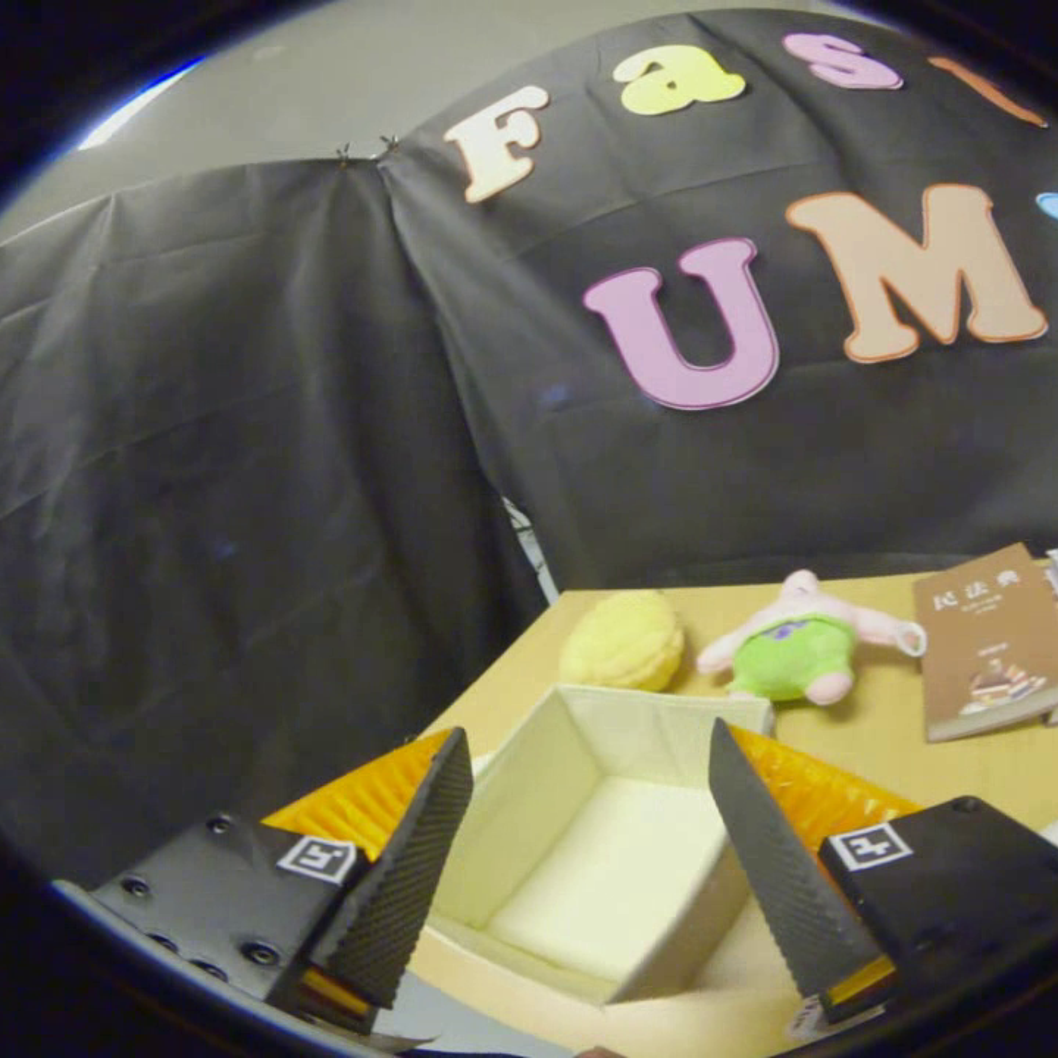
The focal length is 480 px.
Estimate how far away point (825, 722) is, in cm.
44.3
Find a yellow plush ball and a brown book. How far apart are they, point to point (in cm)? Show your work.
Yellow plush ball: at (623, 641), depth: about 58.4 cm
Brown book: at (991, 641), depth: about 37.2 cm
Offset across the image: about 38.4 cm
Depth offset = 58.4 - 37.2 = 21.2 cm
Distance = sqrt(offset across the image^2 + depth offset^2) = sqrt(38.4^2 + 21.2^2) = 43.9 cm
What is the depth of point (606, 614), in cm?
63.4
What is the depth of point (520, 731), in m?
0.36
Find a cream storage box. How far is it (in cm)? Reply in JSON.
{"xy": [540, 778], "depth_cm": 37.1}
